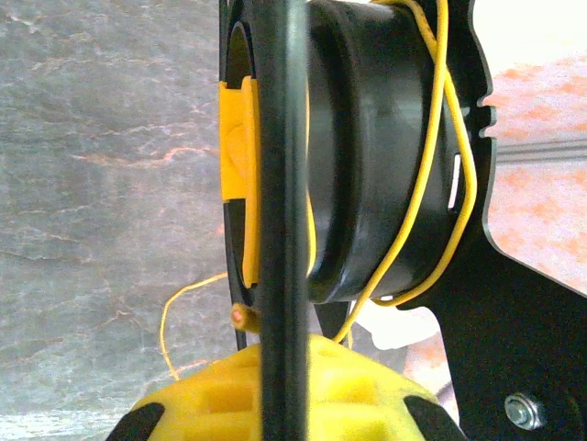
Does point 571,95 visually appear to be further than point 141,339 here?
Yes

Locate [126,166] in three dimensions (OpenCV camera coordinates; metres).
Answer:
(-0.173, -0.058, 0.382)

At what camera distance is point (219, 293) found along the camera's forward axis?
18.51 inches

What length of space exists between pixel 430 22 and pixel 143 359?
0.424 meters

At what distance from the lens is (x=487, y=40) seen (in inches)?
20.45

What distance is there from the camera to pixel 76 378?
36.1 centimetres

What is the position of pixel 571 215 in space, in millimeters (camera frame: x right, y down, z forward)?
(569, -12, 719)

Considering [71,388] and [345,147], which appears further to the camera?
[71,388]

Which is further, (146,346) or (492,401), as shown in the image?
(146,346)

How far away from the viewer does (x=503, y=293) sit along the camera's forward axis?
0.098 metres

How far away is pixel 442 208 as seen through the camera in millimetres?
106

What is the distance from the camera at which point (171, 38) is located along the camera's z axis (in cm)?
40.8

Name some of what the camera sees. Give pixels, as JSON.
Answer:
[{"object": "thin yellow cable", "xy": [424, 184]}]

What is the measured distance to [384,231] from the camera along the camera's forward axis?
0.341ft

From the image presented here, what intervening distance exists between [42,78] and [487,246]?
0.387 meters

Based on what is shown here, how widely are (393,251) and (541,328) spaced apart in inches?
1.58

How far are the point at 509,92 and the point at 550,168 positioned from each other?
25.0 cm

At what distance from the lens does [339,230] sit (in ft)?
0.347
